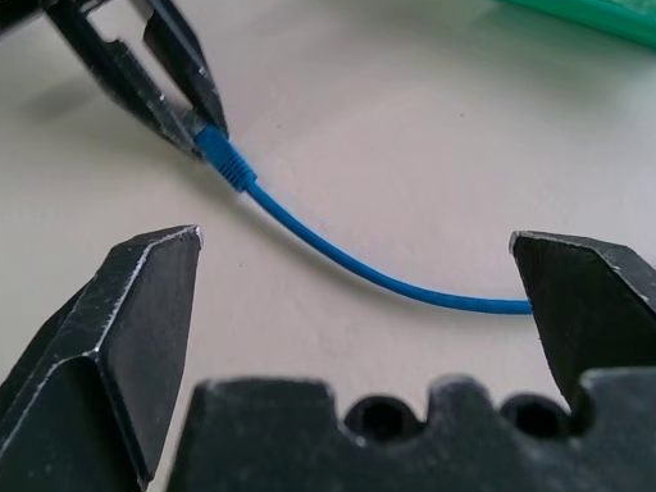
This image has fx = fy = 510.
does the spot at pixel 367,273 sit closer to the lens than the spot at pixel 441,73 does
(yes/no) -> Yes.
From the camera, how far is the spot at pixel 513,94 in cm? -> 21.8
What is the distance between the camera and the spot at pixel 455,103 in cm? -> 21.7
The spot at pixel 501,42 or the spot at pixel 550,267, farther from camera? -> spot at pixel 501,42
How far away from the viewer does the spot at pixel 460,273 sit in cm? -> 18.4
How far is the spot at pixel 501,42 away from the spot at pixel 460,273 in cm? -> 11.8
